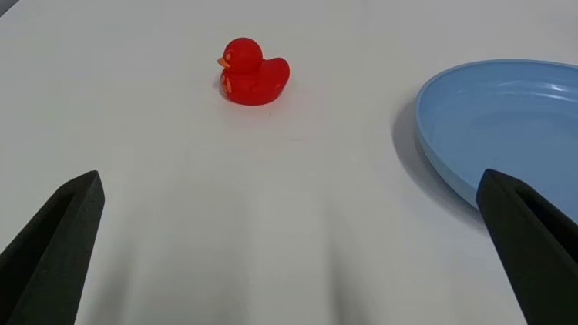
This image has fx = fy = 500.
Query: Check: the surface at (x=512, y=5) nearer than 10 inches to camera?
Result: No.
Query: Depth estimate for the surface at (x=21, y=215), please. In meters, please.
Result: In camera coordinates, the surface at (x=21, y=215) has a depth of 0.261 meters.
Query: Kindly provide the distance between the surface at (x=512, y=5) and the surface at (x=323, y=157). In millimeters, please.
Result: The direct distance between the surface at (x=512, y=5) and the surface at (x=323, y=157) works out to 370 millimeters.
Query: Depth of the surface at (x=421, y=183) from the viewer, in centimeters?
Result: In camera coordinates, the surface at (x=421, y=183) has a depth of 30.5 centimeters.
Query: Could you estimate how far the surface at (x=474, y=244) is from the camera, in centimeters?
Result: The z-distance from the camera to the surface at (x=474, y=244) is 26.6 centimeters.
